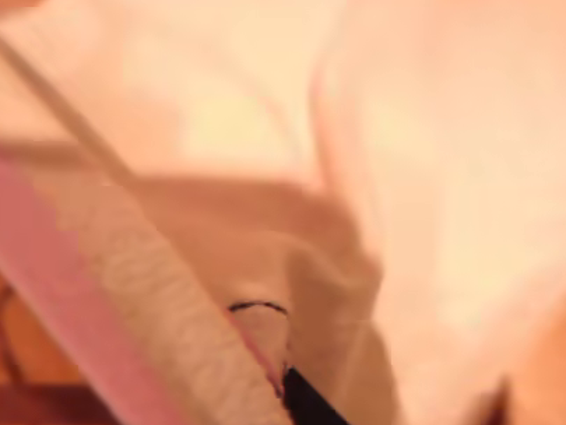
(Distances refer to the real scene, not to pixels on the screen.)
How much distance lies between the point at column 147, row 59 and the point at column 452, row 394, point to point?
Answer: Roughly 16.7 cm.
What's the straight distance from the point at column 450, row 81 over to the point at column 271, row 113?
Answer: Roughly 6.6 cm.
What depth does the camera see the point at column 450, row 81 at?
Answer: Roughly 23.5 cm.
